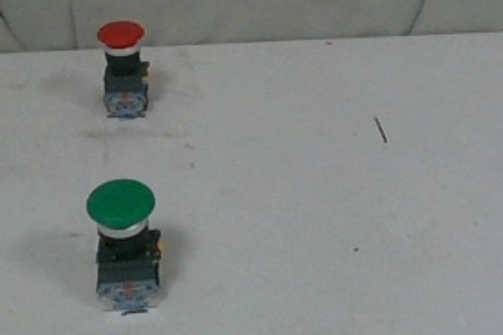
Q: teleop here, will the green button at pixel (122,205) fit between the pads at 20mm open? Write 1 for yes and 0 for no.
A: 0
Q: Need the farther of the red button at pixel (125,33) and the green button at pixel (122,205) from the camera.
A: The red button.
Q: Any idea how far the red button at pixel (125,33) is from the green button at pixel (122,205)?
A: About 23.1cm.
